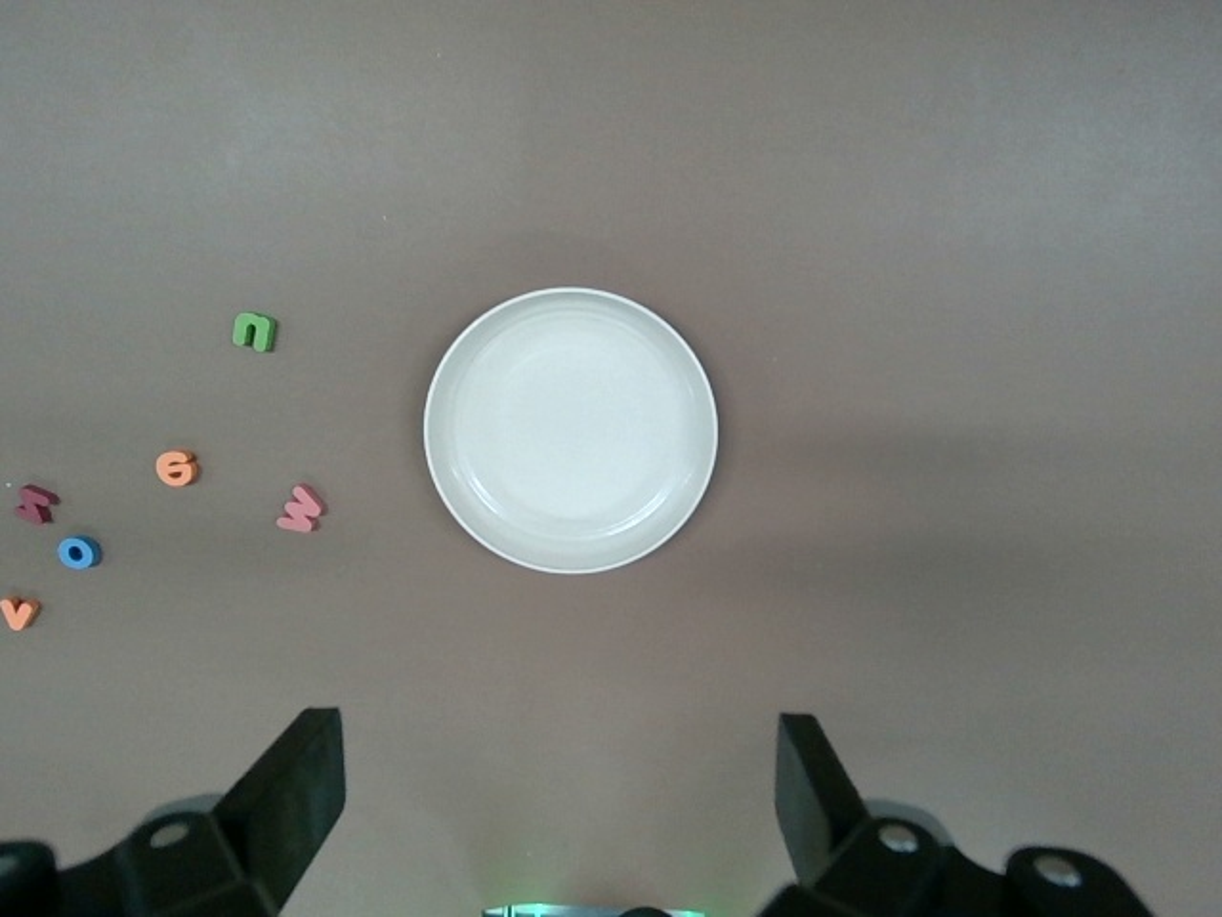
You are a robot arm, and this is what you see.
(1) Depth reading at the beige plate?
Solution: about 519 millimeters
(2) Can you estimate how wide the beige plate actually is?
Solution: about 200 millimeters
